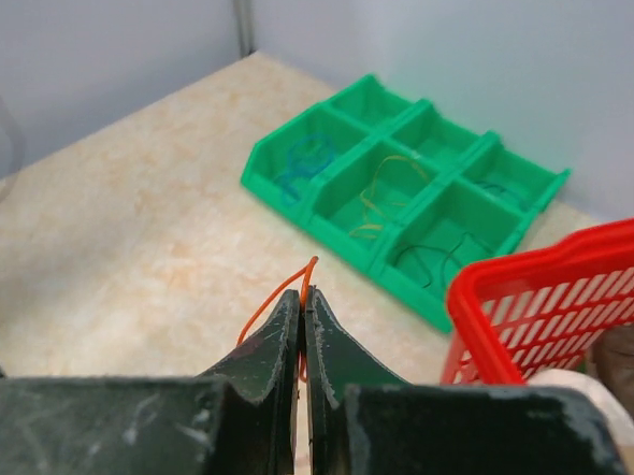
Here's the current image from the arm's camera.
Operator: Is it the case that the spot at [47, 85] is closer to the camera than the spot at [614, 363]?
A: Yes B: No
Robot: B
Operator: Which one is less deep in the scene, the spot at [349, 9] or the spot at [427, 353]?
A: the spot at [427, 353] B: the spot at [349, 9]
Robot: A
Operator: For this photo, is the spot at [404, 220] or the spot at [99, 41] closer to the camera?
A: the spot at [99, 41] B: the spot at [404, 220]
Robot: B
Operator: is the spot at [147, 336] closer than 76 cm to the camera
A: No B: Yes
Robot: B
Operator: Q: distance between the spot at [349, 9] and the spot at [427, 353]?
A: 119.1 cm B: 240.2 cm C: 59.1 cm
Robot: C
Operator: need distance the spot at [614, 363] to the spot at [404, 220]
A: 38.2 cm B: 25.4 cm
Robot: B
